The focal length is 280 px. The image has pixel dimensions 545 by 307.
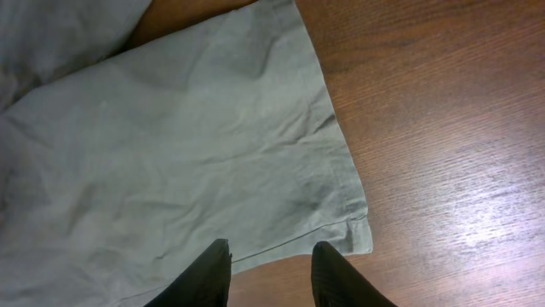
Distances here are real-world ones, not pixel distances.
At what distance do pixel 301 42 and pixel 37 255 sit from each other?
40.3 centimetres

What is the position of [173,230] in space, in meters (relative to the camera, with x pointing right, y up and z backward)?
(-0.107, -0.086, -0.303)

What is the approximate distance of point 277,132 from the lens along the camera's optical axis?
0.860 feet

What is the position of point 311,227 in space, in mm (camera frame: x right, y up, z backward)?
(41, -75, -277)

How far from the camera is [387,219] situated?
263 millimetres

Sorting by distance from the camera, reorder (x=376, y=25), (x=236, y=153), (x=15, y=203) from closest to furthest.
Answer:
(x=376, y=25)
(x=236, y=153)
(x=15, y=203)

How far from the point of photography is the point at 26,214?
33.0 centimetres

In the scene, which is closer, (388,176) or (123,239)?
(388,176)

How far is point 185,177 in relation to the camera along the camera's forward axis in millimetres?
287

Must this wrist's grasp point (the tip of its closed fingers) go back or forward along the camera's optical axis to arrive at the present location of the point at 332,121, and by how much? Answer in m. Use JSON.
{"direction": "forward", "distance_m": 0.157}

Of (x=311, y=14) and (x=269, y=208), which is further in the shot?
(x=269, y=208)

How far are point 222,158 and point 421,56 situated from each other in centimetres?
19.9

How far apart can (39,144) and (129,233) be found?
0.459 ft

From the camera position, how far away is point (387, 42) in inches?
9.07

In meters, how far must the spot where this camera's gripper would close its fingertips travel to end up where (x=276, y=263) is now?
0.215

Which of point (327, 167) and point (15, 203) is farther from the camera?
point (15, 203)

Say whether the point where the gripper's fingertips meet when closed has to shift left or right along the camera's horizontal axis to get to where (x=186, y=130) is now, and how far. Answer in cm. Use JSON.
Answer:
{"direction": "left", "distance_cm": 8.3}

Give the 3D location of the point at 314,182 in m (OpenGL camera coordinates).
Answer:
(0.043, -0.028, -0.266)

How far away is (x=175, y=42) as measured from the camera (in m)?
0.258

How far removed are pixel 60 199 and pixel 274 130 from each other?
0.871 ft

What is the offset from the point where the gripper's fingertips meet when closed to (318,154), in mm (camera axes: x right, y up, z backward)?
(46, 33, -166)

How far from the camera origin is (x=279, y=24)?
24.1 cm

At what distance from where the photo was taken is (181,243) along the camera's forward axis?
0.305 meters

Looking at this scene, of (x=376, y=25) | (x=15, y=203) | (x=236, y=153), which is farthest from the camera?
(x=15, y=203)

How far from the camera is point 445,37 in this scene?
223mm

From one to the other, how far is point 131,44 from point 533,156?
1.237 ft

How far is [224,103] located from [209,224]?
0.424 ft
